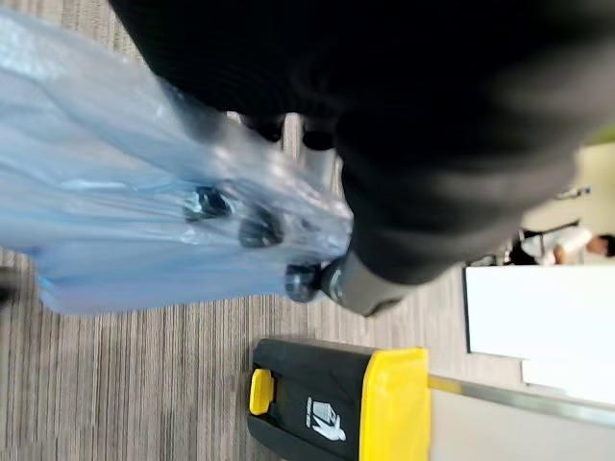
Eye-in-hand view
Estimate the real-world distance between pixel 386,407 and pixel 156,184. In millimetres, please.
619 mm
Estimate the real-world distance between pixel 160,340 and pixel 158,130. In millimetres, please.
663 mm
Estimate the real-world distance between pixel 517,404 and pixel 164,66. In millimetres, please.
932 mm
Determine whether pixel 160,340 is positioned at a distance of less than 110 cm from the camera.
Yes
